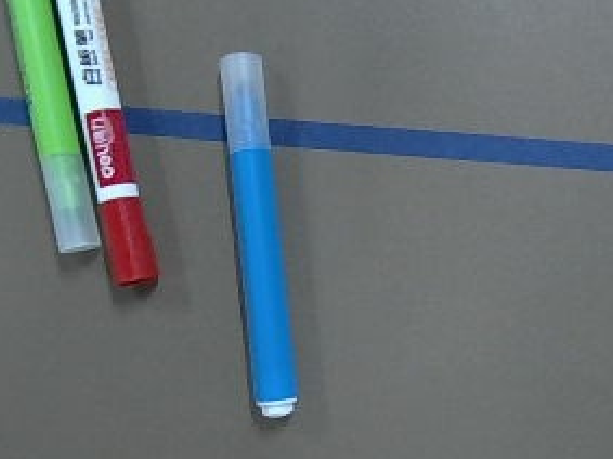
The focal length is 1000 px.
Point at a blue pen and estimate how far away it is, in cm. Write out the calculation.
Location: (243, 83)
Endpoints: (239, 52), (277, 416)
Size in pixels = √((277 − 239)² + (416 − 52)²) = 366 px
Actual size ≈ 13.4 cm
Distance = focal length × actual size / size in pixels = 1000 × 13.4 / 366 = 36.6 cm
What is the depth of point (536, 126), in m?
0.371
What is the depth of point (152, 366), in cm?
37.9
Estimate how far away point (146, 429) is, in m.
0.378
